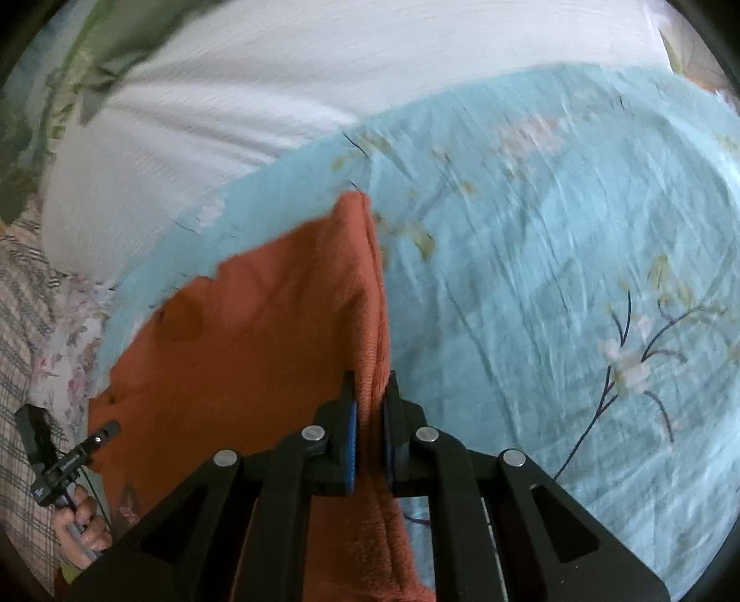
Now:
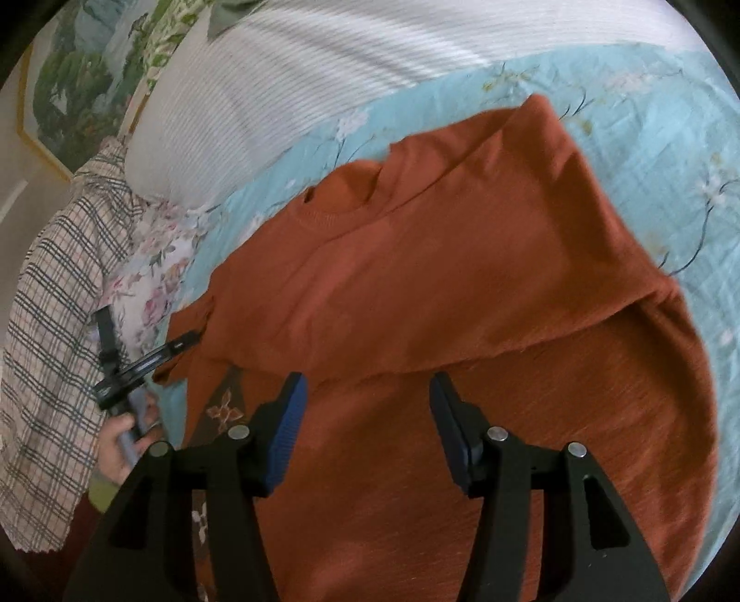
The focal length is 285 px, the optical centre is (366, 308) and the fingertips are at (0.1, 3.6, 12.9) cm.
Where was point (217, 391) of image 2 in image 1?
[121, 495]
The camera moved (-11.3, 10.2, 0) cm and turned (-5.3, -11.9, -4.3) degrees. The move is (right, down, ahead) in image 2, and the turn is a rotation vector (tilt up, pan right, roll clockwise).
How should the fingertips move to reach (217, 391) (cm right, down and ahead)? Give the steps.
In image 1: (121, 495)
Lens distortion: too large to triangulate
Estimated depth ~ 28.3 cm
Right of the camera ~ -17.0 cm
Down from the camera ~ 9.4 cm
Offset = (right, down, depth) - fingertips = (-17.0, 9.4, 28.3) - (0.1, 3.6, 12.9) = (-17.1, 5.8, 15.4) cm
Between the fingers? no
